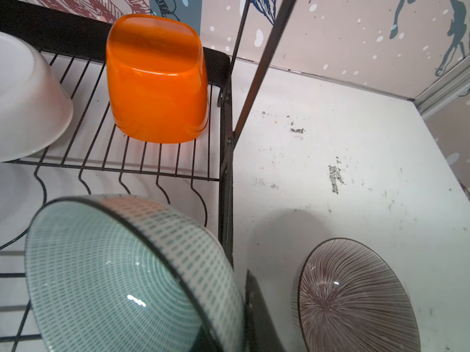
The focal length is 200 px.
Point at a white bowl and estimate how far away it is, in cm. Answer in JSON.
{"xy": [13, 103], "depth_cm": 15.4}
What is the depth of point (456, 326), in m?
0.25
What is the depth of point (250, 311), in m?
0.07
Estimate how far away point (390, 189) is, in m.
0.33
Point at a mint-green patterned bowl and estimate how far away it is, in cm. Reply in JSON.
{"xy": [131, 282], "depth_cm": 12.0}
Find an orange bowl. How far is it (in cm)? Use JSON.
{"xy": [156, 69], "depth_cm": 17.3}
